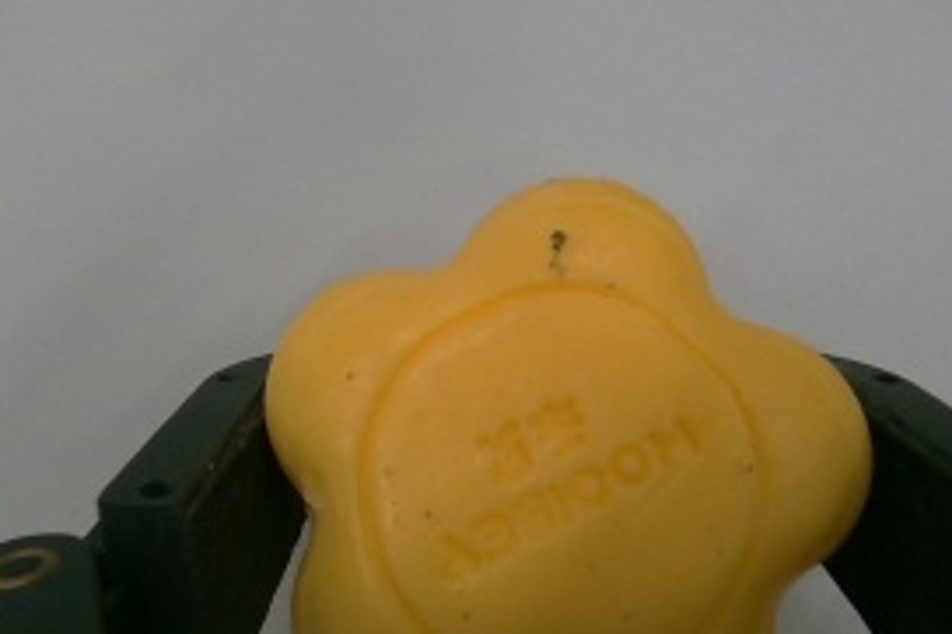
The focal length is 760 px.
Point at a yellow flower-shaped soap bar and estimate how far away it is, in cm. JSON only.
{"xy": [572, 450], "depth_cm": 6.8}
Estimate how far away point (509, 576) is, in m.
0.07
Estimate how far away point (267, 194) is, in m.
0.13
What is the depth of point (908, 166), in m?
0.13
